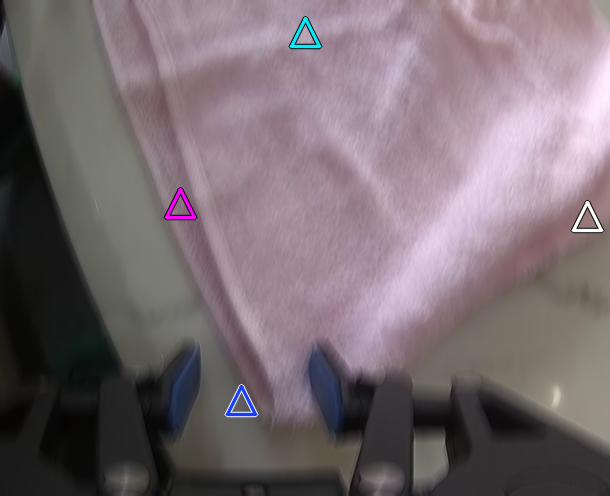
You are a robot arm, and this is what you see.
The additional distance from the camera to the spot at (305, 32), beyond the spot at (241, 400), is 4 centimeters.
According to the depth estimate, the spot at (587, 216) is 20 centimeters from the camera.
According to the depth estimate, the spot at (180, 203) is 17 centimeters from the camera.
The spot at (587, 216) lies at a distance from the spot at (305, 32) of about 17 centimeters.
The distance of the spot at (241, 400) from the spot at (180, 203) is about 8 centimeters.
